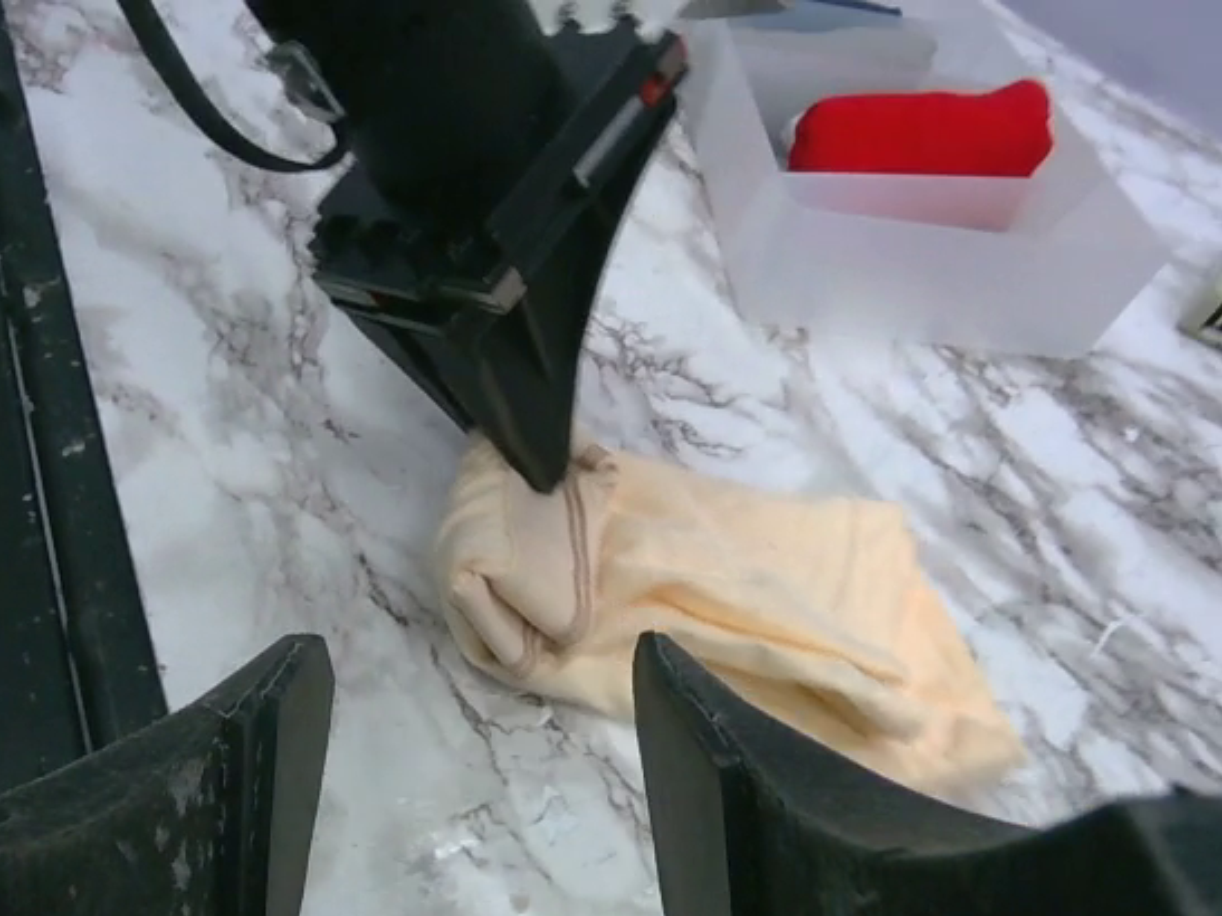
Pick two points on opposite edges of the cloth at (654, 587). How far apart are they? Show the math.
Physical size ≈ 17.5 cm
Edge pixels: (438, 536), (975, 663)
Size in pixels = sqrt((975 - 438)^2 + (663 - 536)^2) = 552 px
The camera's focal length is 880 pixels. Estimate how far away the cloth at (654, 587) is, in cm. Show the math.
Distance = focal length * physical size / size in pixels = 880 * 17.5 / 552 = 27.9 cm
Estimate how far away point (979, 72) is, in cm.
48.5
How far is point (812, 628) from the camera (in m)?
0.257
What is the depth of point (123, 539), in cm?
27.4
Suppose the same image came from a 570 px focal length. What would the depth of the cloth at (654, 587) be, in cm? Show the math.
Distance = focal length * physical size / size in pixels = 570 * 17.5 / 552 = 18.1 cm
